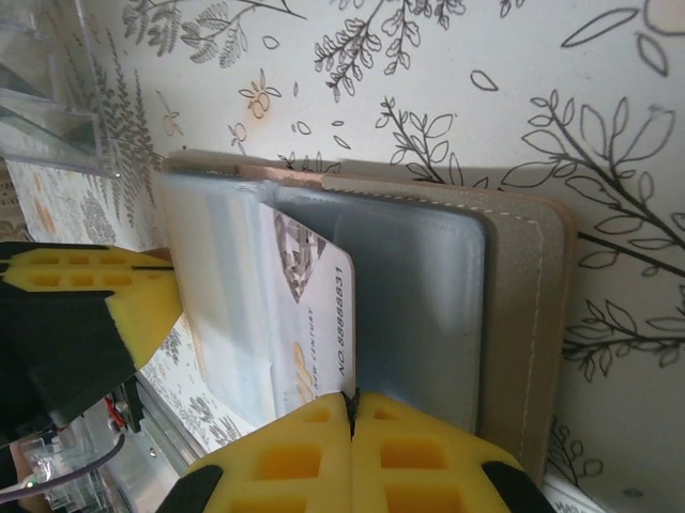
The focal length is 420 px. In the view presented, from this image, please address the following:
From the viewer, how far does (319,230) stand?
10.7cm

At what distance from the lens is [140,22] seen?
155 mm

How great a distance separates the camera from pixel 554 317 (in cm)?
7.4

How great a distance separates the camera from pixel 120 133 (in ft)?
0.670

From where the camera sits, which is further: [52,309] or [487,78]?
[52,309]

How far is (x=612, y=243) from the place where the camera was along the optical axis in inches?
2.55

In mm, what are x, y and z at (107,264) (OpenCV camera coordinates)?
(-101, 4, 175)

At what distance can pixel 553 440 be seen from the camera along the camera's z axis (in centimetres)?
8.3

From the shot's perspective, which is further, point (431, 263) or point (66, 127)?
point (66, 127)

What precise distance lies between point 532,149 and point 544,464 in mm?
64

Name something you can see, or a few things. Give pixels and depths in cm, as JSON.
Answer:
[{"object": "white credit card", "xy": [315, 322], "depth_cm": 10.7}]

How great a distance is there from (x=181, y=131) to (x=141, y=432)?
333mm

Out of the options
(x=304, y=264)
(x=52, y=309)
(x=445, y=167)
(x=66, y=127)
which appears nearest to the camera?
(x=445, y=167)

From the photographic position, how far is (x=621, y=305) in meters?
0.066

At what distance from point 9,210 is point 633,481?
74.5 centimetres

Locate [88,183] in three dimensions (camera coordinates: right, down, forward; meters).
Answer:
(-0.170, -0.048, 0.274)

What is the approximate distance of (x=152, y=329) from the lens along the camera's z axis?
0.170 metres
